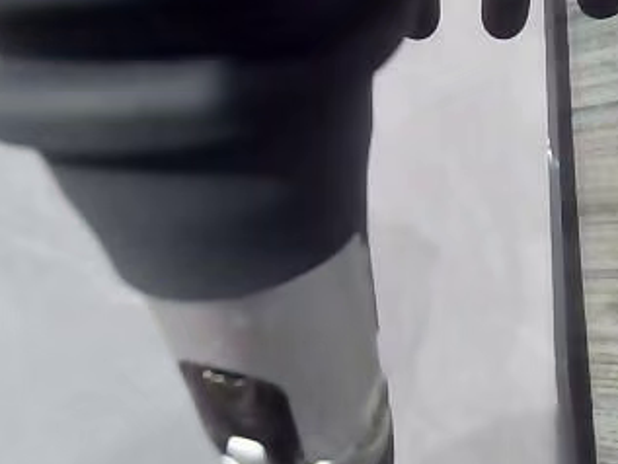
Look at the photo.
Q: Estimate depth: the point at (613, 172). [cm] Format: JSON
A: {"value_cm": 60.5}
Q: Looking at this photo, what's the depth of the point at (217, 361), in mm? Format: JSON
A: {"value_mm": 70}
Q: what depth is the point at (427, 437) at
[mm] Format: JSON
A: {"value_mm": 405}
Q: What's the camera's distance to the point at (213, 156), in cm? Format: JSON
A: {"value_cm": 5.2}
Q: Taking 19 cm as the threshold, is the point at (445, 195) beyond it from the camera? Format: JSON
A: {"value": true}
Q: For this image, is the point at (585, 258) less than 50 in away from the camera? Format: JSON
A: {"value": true}
